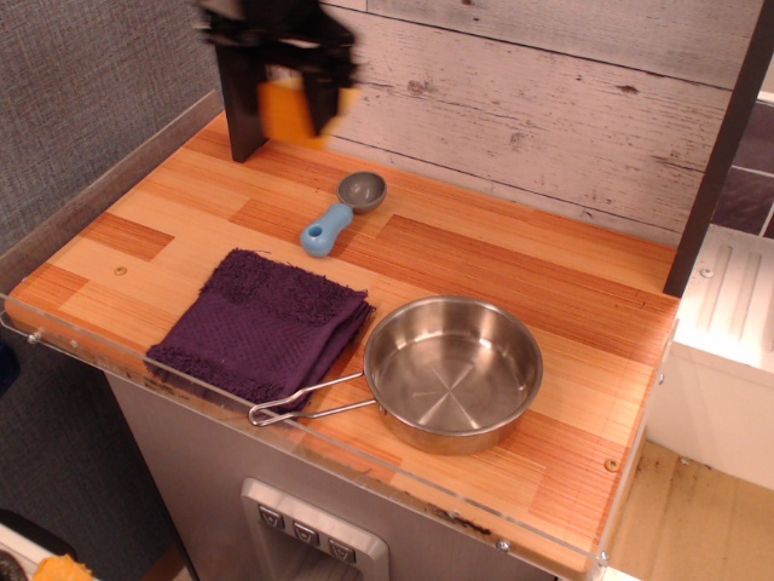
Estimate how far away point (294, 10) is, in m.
0.382
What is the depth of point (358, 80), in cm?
39.4
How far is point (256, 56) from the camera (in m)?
0.413
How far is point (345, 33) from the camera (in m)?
0.378
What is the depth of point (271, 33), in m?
0.383
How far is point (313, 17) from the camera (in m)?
0.389
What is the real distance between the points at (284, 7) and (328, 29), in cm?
2.4
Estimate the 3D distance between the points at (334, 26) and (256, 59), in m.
0.057
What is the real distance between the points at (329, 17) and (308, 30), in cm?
1.5
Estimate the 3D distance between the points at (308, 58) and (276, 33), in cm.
2.3
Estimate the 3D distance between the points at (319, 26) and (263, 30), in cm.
3.0
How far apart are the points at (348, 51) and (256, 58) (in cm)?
6.5
